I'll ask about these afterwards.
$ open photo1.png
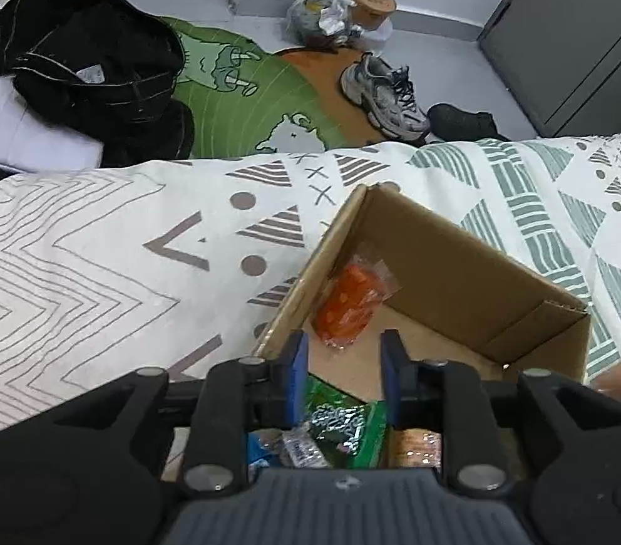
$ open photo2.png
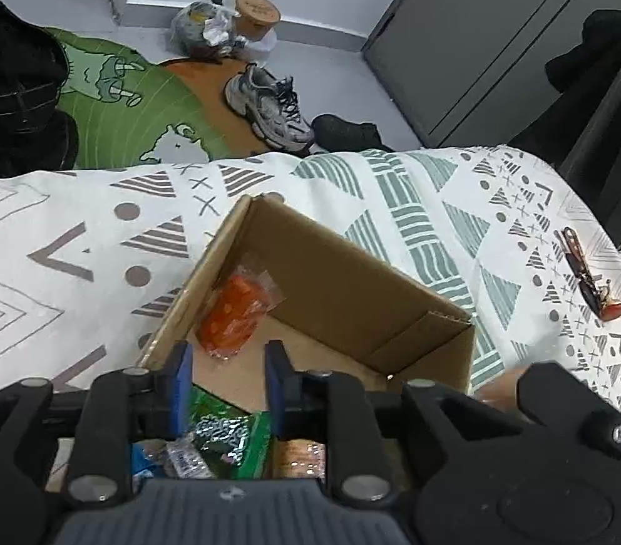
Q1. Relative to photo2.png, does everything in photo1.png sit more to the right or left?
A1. Right

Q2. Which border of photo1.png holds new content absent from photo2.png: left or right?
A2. Left

